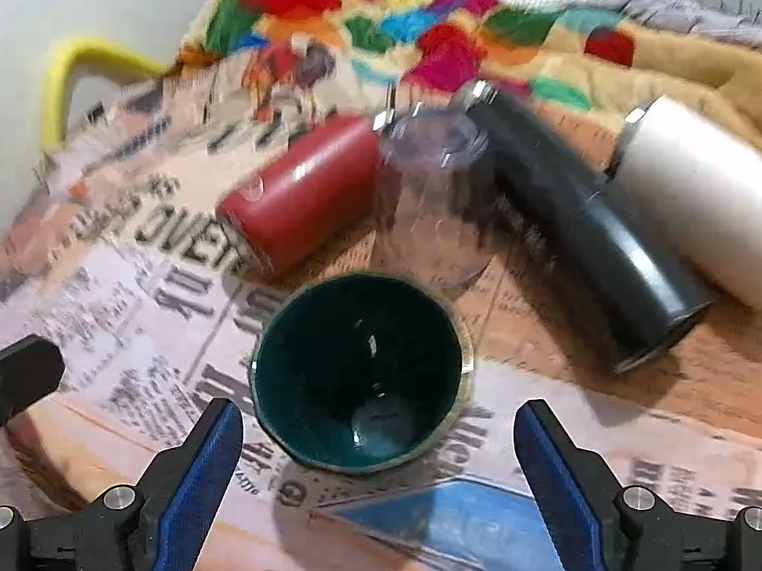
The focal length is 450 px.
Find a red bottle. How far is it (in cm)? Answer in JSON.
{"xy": [288, 207], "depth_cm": 24.0}
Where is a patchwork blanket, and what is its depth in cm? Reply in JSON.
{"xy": [414, 14], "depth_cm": 70.1}
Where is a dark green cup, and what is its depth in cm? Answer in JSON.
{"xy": [360, 369], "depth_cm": 19.8}
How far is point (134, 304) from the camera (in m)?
0.285
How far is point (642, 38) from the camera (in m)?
0.508
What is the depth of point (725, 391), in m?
0.192
